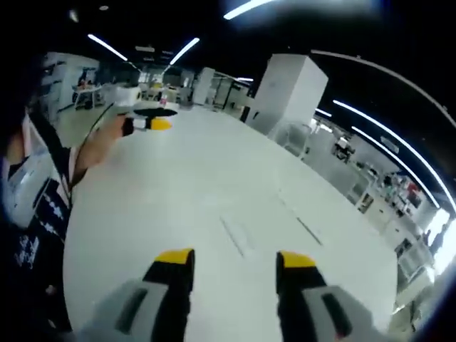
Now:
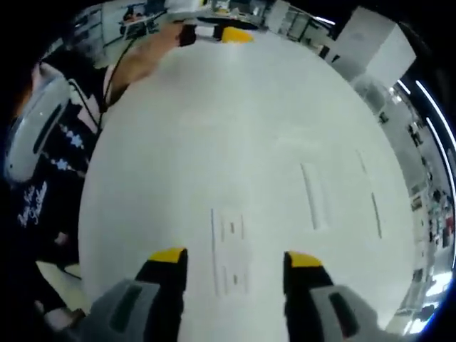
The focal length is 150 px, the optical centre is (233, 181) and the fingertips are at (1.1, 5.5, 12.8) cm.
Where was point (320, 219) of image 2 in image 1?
[246, 248]
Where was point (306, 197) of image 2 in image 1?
[228, 237]
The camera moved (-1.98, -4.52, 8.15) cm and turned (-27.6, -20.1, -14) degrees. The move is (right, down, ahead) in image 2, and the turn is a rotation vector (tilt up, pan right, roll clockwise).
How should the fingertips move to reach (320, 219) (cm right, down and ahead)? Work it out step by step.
In image 1: (246, 248)
Lens distortion: significant, but it mostly cancels in the depth
Corrected for the turn = (246, 248) rotated by (27.6, 20.1, 14) degrees = (291, 181)
Shift in y = 181 - 219 = -38 px
Pixels from centre = 181 - 181 = 0 px
Depth = (focal length * move down - pixels from centre * move ahead) / shift = (150 * (-4.52) - 0 * 8.15) / (-38) = (-678 - 0) / (-38) = -678 / (-38) = 17.8 cm
Right of the camera ~ 12.1 cm
Down from the camera ~ 5.2 cm
From the fingertips = (right, down, depth) - fingertips = (12.1, 5.2, 17.8) - (1.1, 5.5, 12.8) = (11.0, -0.3, 5.0) cm
If I closed now, would that point be between the fingertips? no
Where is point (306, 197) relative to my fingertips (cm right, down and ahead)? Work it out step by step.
In image 1: (228, 237)
Lens distortion: small
Corrected for the turn = (228, 237) rotated by (27.6, 20.1, 14) degrees = (277, 167)
Shift in y = 167 - 197 = -30 px
Pixels from centre = 167 - 181 = -14 px
Depth = (focal length * move down - pixels from centre * move ahead) / shift = (150 * (-4.52) - (-14) * 8.15) / (-30) = (-678 - (-114.1)) / (-30) = -563.9 / (-30) = 18.8 cm
Right of the camera ~ 10.1 cm
Down from the camera ~ 2.2 cm
From the fingertips = (right, down, depth) - fingertips = (10.1, 2.2, 18.8) - (1.1, 5.5, 12.8) = (9.0, -3.3, 6.0) cm
If I closed now, would that point be between the fingertips? no
